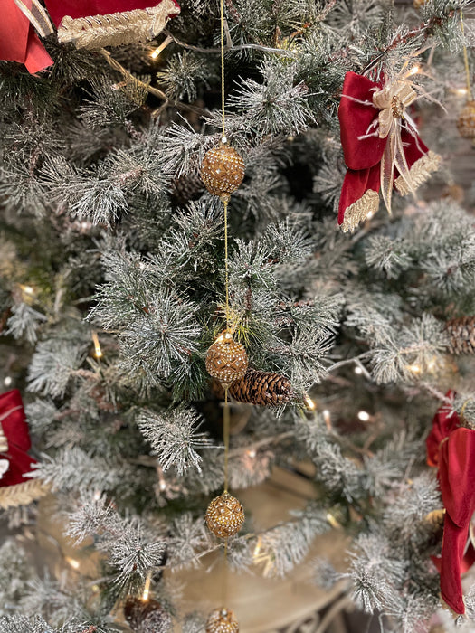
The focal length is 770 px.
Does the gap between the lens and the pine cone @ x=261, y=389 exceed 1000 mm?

No

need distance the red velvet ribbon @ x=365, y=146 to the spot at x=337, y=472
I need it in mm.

395 mm

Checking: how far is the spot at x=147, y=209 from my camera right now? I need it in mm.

801 mm

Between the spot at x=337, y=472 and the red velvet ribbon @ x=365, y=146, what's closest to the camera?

The red velvet ribbon @ x=365, y=146

